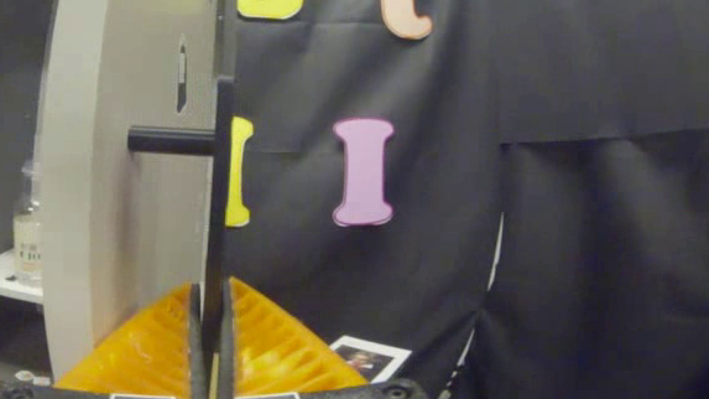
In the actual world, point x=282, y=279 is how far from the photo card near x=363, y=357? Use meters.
0.306 meters

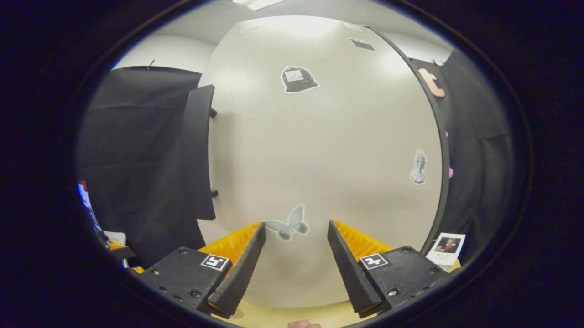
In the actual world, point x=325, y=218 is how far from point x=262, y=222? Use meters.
0.073 meters

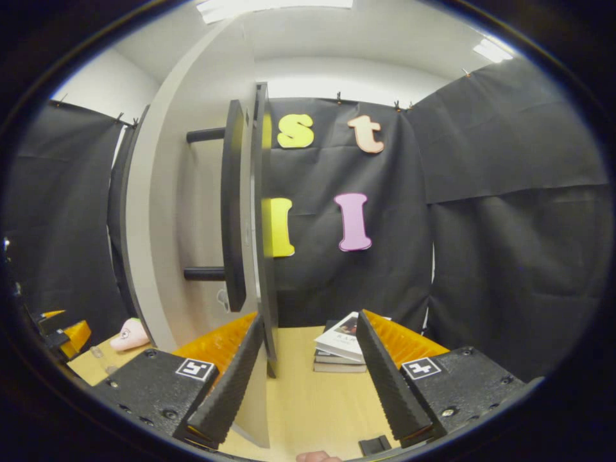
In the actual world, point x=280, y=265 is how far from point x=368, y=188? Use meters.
0.658 meters

